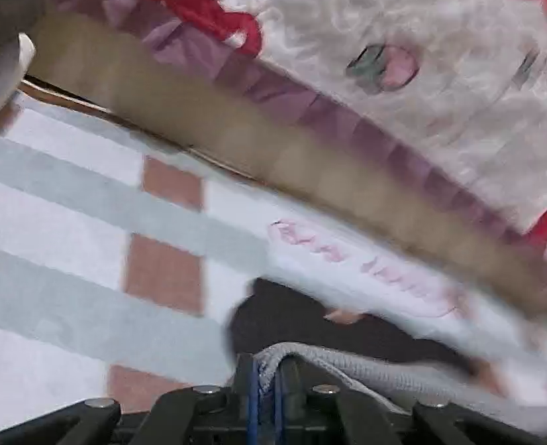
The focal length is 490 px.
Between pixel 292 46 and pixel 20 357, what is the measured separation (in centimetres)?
39.4

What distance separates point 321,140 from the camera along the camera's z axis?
57.0 cm

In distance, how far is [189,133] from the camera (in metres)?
0.551

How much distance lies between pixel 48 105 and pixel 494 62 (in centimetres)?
49.6

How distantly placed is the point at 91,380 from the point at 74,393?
1.6cm

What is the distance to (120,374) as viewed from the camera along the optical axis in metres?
0.290

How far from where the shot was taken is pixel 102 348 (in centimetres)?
29.7

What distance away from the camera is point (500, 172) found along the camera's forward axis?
0.620 meters

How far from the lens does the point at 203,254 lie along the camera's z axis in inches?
16.93

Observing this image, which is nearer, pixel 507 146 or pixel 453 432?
pixel 453 432

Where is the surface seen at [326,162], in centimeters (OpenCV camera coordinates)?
(6.4, -7.3, 59.4)

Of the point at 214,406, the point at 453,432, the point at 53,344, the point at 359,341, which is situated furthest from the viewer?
the point at 359,341

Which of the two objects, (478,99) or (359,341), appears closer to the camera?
(359,341)

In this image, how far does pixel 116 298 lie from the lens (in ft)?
1.103

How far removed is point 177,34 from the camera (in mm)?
451

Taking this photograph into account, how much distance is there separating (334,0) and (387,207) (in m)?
0.279

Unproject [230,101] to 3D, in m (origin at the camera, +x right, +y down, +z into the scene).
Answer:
(-0.046, -0.132, 0.533)

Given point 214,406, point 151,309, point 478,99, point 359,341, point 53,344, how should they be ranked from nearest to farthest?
point 214,406, point 53,344, point 151,309, point 359,341, point 478,99

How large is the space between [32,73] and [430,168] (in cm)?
48.2

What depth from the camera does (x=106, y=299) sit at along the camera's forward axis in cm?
33.0

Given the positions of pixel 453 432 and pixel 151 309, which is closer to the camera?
pixel 453 432

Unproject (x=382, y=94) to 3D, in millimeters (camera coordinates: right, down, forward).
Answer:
(122, -145, 542)

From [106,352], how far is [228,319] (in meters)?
0.115
